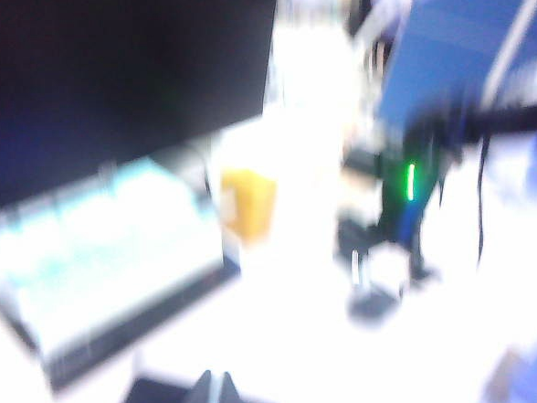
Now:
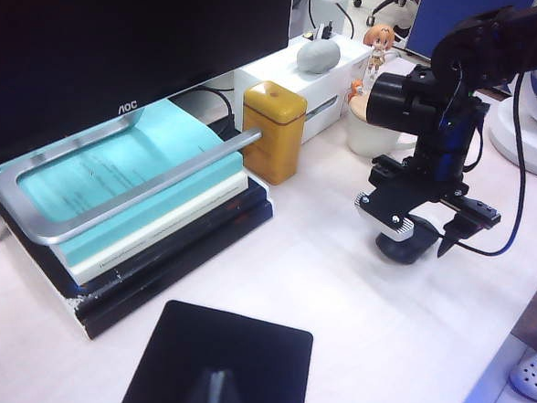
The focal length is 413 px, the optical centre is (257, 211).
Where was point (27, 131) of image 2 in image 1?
[5, 187]
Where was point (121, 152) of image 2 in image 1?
[96, 207]
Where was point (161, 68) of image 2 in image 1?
[140, 131]
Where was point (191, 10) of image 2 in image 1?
[171, 81]
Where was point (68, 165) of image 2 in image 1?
[42, 219]
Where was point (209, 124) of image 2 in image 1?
[185, 179]
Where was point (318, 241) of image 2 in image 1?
[287, 297]
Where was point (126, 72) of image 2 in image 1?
[107, 134]
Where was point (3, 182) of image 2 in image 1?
out of view
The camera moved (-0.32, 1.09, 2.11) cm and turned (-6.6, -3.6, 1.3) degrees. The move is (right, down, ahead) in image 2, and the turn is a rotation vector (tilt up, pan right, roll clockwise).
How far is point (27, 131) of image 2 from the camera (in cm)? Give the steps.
In image 1: (5, 187)
Lens distortion: small
With the camera's turn undone = (5, 187) rotated by (6.6, 3.6, -1.3) degrees = (36, 146)
Disparity in y = 146 - 131 = 15 px
Pixels from centre = 146 - 211 = -65 px
Depth = (focal length · move down - pixels from centre · move ahead) / disparity = (413 · 1.09 - (-65) · 2.11) / 15 = (450.17 - (-137.15)) / 15 = 587.32 / 15 = 39.2 cm
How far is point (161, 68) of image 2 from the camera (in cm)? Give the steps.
In image 1: (140, 131)
Lens distortion: small
With the camera's turn undone = (140, 131) rotated by (6.6, 3.6, -1.3) degrees = (162, 84)
Disparity in y = 84 - 68 = 16 px
Pixels from centre = 84 - 211 = -127 px
Depth = (focal length · move down - pixels from centre · move ahead) / disparity = (413 · 1.09 - (-127) · 2.11) / 16 = (450.17 - (-267.97)) / 16 = 718.14 / 16 = 44.9 cm
